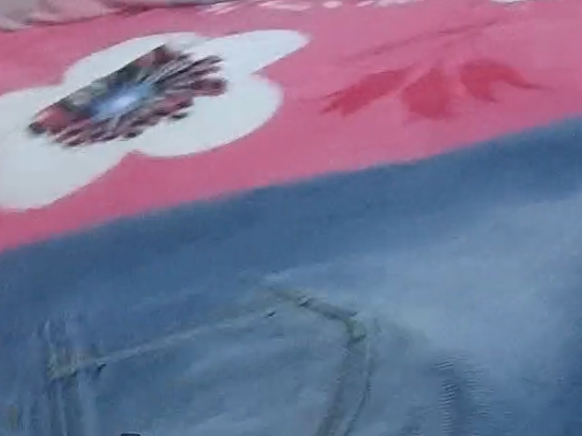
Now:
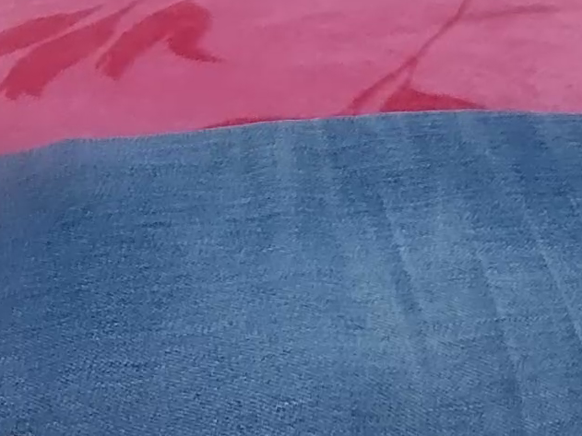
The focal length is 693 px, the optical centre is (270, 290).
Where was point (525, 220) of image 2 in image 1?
out of view
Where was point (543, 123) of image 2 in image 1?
out of view
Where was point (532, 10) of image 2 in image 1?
out of view
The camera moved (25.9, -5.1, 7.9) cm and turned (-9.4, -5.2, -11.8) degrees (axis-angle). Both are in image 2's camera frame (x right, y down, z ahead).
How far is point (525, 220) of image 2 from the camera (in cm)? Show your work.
In image 1: out of view, so can't triangulate
Estimated depth ~ 19.0 cm
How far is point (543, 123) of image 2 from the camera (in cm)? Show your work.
In image 1: out of view, so can't triangulate
Estimated depth ~ 21.5 cm
